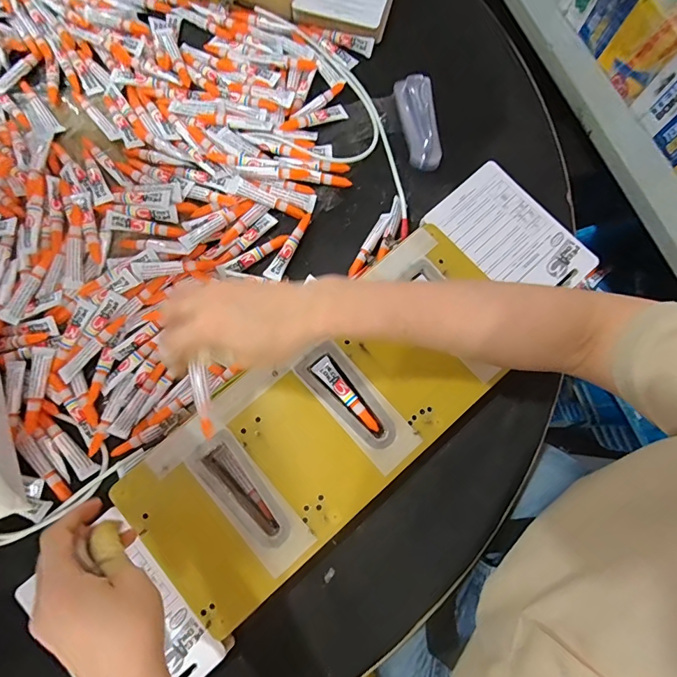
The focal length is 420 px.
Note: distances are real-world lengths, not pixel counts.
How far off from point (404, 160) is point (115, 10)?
0.433 metres

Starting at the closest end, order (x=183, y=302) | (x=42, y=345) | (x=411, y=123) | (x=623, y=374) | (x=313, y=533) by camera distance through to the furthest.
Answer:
(x=623, y=374) < (x=183, y=302) < (x=313, y=533) < (x=42, y=345) < (x=411, y=123)

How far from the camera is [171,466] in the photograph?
386 mm

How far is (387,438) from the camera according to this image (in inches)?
15.60

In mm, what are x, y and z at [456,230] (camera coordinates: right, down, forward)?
(131, -120, 468)

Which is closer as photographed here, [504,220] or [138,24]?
[504,220]

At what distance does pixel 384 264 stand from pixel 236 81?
1.013ft

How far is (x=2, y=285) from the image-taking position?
44.8cm

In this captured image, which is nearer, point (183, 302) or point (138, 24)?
point (183, 302)

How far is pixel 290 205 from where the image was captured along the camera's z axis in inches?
19.00

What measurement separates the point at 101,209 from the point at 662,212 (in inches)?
25.77

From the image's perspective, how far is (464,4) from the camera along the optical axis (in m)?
0.561

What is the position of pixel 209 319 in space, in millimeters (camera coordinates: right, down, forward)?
(-91, -13, 294)

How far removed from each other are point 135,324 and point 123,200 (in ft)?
0.454

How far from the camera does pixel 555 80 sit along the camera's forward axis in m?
0.571

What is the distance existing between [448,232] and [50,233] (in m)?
0.439

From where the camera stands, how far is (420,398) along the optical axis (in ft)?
1.336

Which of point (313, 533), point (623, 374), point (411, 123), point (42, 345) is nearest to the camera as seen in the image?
point (623, 374)

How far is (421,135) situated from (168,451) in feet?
1.452

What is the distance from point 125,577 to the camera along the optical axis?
11.04 inches

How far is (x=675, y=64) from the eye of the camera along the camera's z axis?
0.472 m

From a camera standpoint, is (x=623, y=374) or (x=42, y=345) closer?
(x=623, y=374)

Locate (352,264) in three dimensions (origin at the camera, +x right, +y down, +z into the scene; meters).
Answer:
(0.015, -0.082, 0.467)
